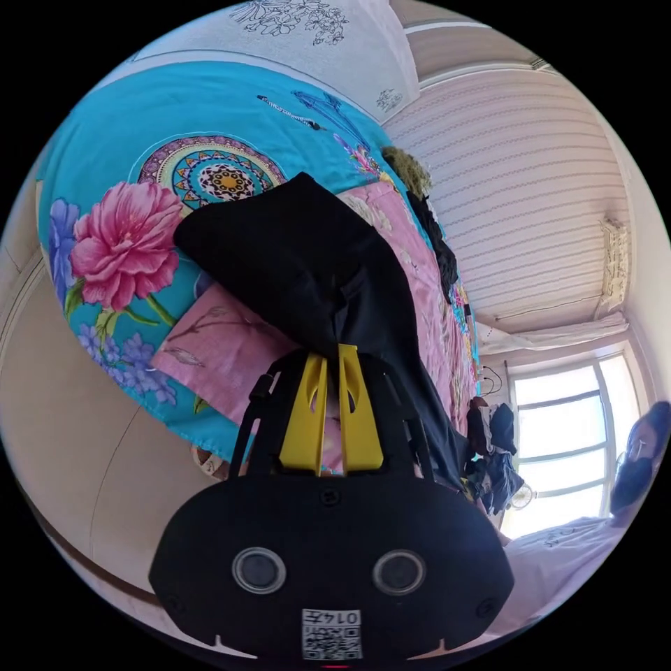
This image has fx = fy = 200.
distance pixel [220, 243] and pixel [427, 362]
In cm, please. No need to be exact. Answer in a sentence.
distance from pixel [220, 243] to pixel [427, 362] is roughly 46 centimetres
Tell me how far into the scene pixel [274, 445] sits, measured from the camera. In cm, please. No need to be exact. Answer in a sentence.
Measured from the camera, pixel [274, 445] is 6 centimetres away.
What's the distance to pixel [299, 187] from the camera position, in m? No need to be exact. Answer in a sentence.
From the viewpoint of this photo, pixel [299, 187] is 0.21 metres away.
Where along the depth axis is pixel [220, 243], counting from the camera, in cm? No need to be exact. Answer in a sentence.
Pixel [220, 243] has a depth from the camera of 12 centimetres.
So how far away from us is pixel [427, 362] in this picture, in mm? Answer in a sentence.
Relative to the camera, pixel [427, 362] sits at a depth of 440 millimetres.
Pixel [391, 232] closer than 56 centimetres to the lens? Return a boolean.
true
